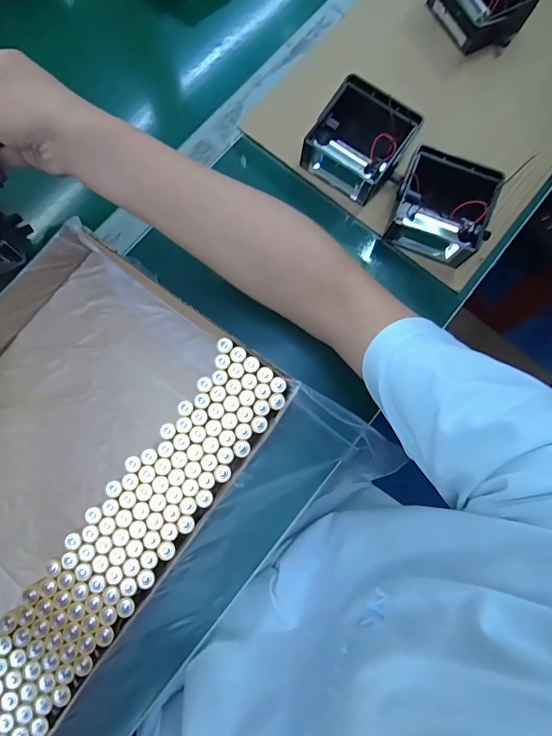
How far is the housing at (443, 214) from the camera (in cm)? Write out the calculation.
Edge pixels: (461, 158), (427, 258)
Physical size ≈ 10.6 cm
Apparent size = √((461 − 427)² + (258 − 158)²) = 106 px
Focal length ≈ 410 px
Depth = focal length × physical size ÷ apparent size = 410 × 10.6 ÷ 106 = 41.0 cm
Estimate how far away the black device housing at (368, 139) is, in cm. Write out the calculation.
Edge pixels: (388, 95), (329, 185)
Physical size ≈ 11.1 cm
Apparent size = √((388 − 329)² + (185 − 95)²) = 108 px
Depth = focal length × physical size ÷ apparent size = 410 × 11.1 ÷ 108 = 42.1 cm
